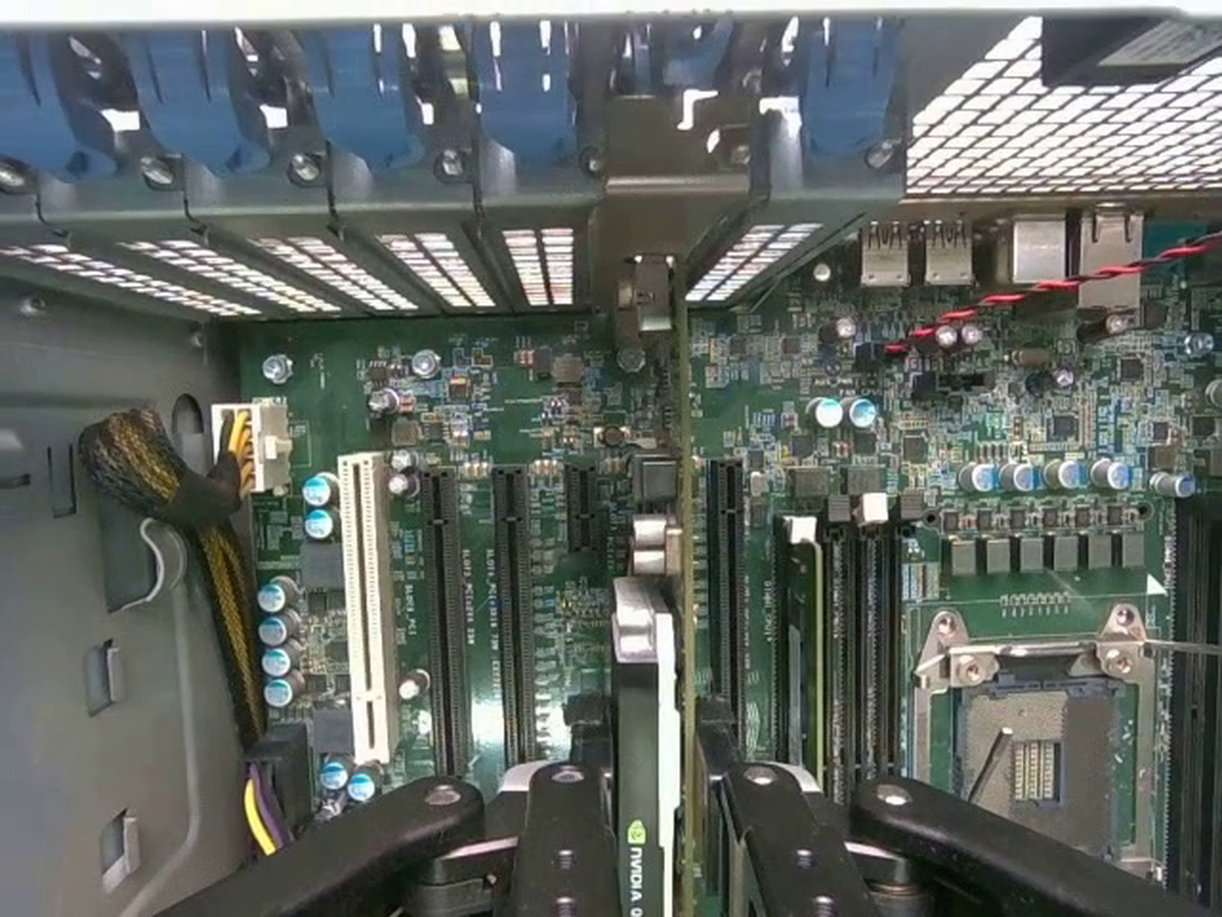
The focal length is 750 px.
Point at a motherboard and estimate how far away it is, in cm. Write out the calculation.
Position in the image: (936, 520)
Opposite edges: (255, 513), (1175, 572)
Span in pixels = sqrt((1175 - 255)**2 + (572 - 513)**2) = 922 px
Actual span ~ 27.8 cm
Distance = focal length * actual span / span in pixels = 750 * 27.8 / 922 = 22.6 cm
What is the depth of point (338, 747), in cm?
21.6
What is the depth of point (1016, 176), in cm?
16.9
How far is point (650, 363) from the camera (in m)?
0.22
